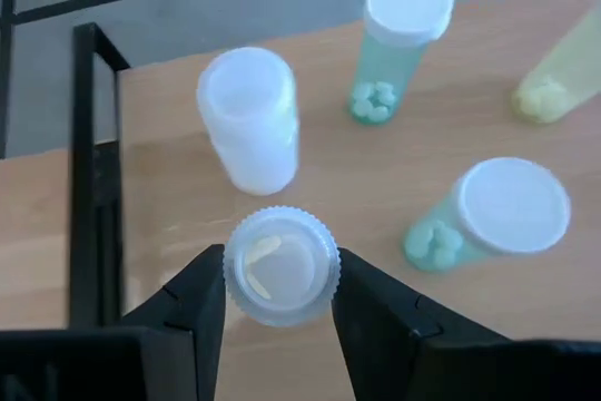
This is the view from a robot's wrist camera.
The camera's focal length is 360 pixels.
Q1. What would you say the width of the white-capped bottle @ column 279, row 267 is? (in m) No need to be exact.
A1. around 0.03 m

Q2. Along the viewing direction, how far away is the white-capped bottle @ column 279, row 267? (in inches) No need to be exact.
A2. around 4 in

